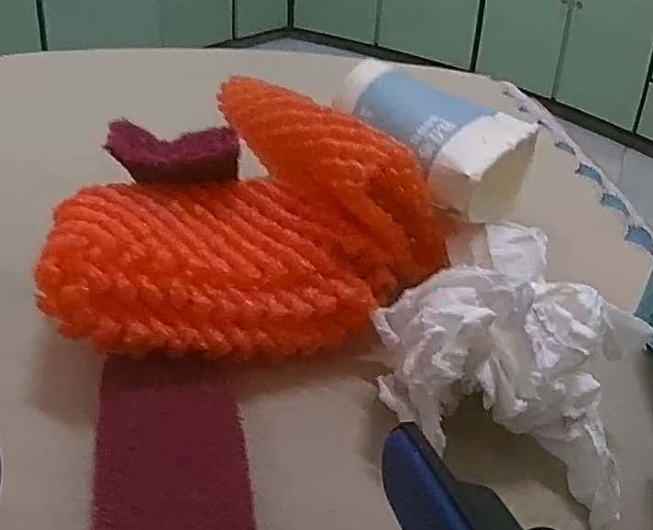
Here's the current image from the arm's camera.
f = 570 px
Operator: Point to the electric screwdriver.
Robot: no electric screwdriver visible
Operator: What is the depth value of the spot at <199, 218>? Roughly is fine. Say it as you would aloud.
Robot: eighteen centimetres
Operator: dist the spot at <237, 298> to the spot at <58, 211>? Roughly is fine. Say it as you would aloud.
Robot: seven centimetres
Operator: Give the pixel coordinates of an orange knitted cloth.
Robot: <228, 259>
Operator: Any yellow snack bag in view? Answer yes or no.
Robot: no
